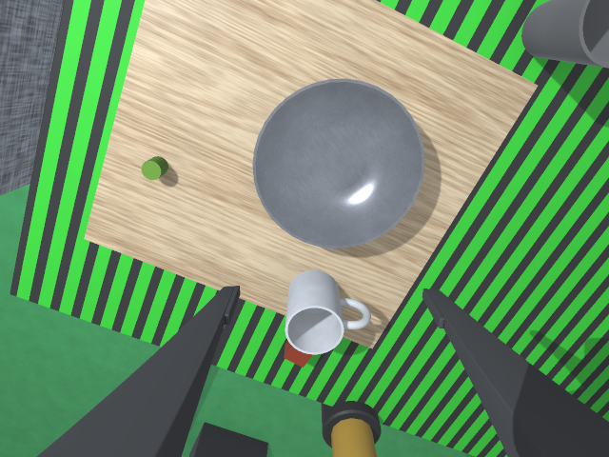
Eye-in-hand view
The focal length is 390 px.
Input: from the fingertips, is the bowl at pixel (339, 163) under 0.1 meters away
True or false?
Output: False
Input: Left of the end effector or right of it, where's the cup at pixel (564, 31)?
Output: Right
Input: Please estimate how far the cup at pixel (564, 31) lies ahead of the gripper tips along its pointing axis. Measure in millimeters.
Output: ~217 millimeters
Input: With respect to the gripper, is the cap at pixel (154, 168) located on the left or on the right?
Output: Left
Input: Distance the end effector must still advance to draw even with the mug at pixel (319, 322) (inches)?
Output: ~11.6 inches
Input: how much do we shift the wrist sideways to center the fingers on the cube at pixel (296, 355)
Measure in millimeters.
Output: Left 27 millimeters
